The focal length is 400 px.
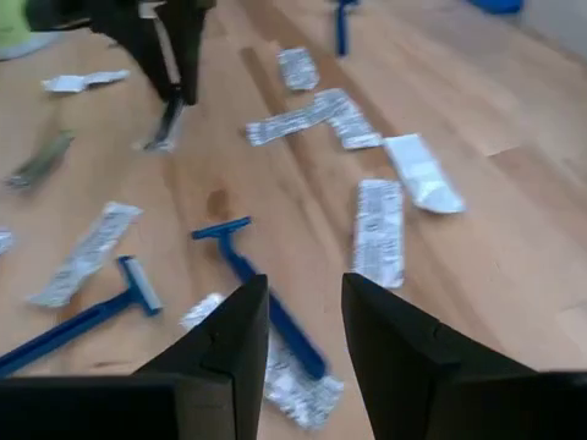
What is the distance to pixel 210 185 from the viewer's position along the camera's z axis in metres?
0.298

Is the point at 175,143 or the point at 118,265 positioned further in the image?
the point at 175,143

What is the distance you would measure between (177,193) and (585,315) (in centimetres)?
26.3

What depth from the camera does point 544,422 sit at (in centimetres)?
4.0

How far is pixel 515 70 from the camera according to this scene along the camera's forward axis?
36.8 cm

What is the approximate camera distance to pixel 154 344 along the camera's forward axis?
218 mm

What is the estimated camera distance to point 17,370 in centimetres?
21.0

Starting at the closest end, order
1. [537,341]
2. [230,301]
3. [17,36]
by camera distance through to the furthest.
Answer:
[230,301], [537,341], [17,36]

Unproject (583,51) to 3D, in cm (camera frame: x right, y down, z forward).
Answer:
(25.5, -14.8, 36.0)

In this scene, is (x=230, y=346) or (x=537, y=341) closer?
(x=230, y=346)

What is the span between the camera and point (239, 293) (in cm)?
9.0

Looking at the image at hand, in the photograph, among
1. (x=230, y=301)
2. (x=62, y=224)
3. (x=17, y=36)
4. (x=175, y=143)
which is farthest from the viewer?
(x=17, y=36)

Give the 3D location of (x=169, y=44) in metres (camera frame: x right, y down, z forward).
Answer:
(-0.095, -0.134, 0.296)

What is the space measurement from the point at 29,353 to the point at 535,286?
284mm

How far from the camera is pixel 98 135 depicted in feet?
1.140

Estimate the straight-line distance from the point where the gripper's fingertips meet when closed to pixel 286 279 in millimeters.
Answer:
133

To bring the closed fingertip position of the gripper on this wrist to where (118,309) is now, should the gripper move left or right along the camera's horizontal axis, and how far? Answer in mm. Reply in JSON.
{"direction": "left", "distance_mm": 109}

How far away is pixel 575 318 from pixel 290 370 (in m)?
0.152

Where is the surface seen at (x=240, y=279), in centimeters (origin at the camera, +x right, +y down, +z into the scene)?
(-3.3, 3.6, 24.1)

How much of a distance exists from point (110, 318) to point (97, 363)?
27mm

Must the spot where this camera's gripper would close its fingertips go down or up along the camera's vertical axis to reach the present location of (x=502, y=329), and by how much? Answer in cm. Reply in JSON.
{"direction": "down", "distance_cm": 3.9}

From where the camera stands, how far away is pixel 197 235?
0.836 ft

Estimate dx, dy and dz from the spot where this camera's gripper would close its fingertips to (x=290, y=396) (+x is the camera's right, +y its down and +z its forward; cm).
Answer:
(-0.6, 6.8, 8.4)

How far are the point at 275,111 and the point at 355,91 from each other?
0.076 m

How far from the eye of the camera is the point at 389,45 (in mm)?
413

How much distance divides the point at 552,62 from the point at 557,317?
0.876 ft

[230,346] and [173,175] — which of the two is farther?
[173,175]
